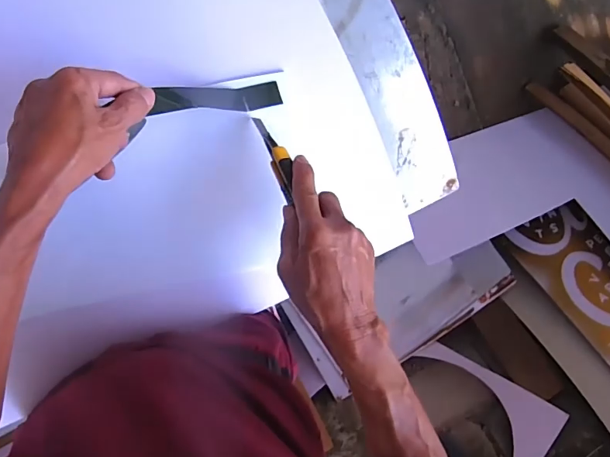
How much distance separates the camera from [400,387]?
38.7 centimetres

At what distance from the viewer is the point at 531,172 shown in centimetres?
126.7

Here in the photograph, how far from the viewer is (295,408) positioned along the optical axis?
399 millimetres

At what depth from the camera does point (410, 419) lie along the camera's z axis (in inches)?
14.96

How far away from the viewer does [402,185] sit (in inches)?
20.99

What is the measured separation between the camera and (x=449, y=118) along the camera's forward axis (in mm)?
1317

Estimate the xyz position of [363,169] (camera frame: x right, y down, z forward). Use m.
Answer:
(0.064, -0.064, 0.508)

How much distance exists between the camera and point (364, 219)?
20.64 inches

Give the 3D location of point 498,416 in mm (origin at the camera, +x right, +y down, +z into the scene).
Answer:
(473, 387, 981)

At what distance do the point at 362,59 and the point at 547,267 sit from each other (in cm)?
93.9

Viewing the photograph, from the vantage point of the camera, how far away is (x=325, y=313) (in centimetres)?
38.7

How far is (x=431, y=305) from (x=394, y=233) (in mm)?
751

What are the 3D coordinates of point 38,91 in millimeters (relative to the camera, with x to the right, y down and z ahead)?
(-172, -104, 282)

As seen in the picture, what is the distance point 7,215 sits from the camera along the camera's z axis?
9.66 inches
